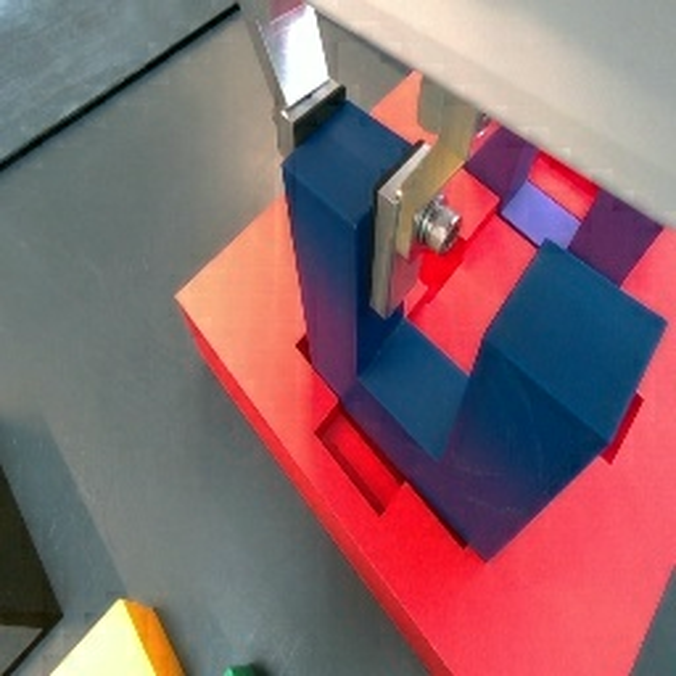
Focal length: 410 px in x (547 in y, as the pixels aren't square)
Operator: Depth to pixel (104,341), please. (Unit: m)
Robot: It's roughly 0.271 meters from the lens.
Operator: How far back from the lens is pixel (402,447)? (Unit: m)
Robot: I'd estimate 0.173 meters.
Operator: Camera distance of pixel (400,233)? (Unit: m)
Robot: Approximately 0.118 meters.
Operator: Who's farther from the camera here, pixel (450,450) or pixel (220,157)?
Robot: Pixel (220,157) is farther.
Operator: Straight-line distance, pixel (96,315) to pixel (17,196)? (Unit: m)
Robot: I'd say 0.121 meters.
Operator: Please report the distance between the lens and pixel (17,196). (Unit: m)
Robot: Looks like 0.321 meters.
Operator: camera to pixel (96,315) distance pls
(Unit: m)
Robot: That's 0.279 meters.
